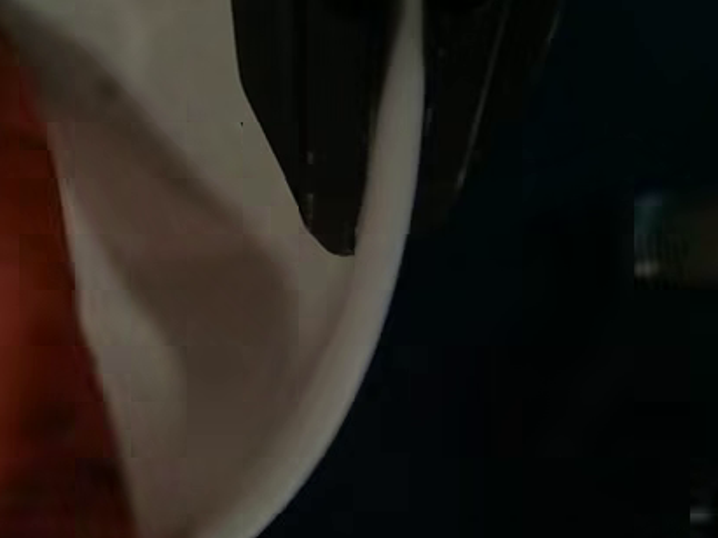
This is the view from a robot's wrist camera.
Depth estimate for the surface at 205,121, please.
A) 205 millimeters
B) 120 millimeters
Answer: B)
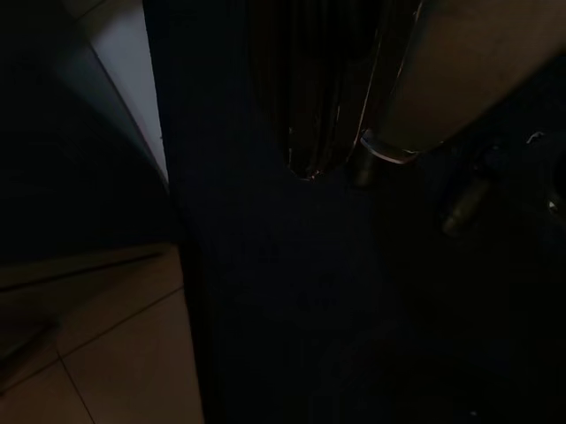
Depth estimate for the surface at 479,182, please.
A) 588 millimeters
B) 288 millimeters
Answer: A)
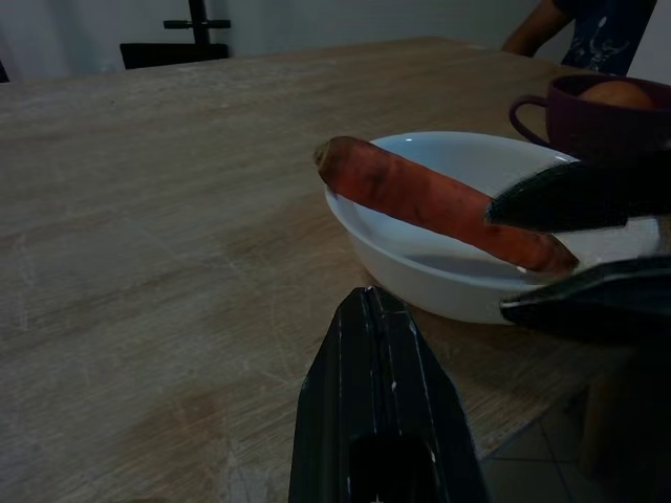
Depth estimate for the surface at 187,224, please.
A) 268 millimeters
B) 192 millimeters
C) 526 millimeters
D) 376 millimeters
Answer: A)
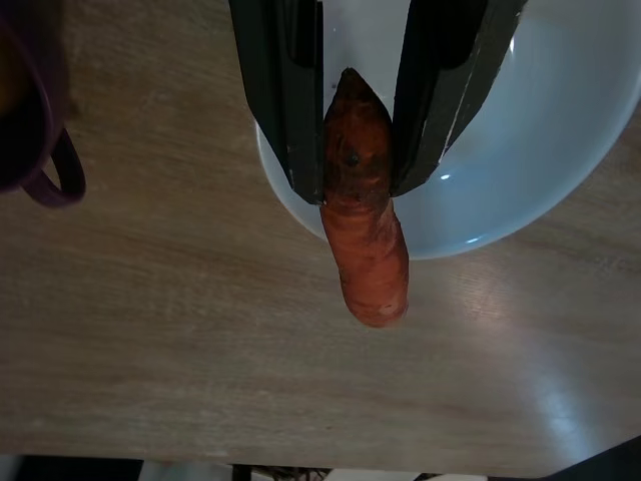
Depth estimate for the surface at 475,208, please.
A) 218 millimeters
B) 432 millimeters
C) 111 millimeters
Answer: A)
